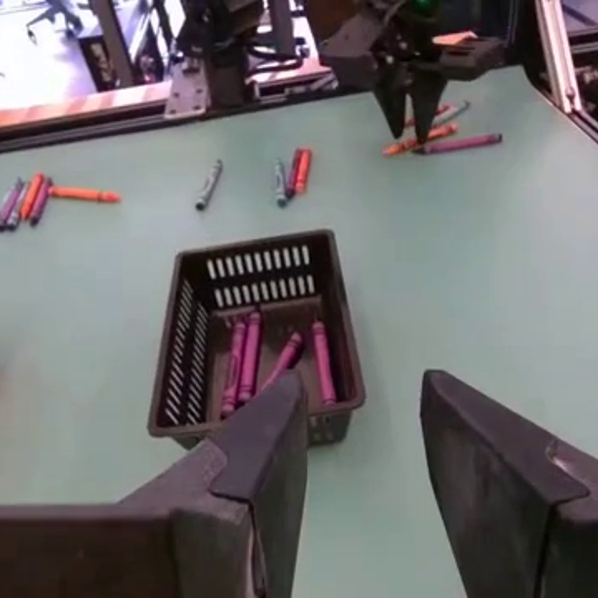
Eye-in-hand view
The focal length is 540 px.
Quick sanity check: is the black bin near (273,274) closer than 60 cm to the end effector tips?
=> Yes.
Robot, how far forward along the tool axis is the pink crayon near (318,324) from your fingertips? Tell me briefly.
=> 25.7 cm.
What side-to-side motion aligns the claw with the pink crayon near (318,324)? Tell me briefly.
=> 0.8 cm left or so.
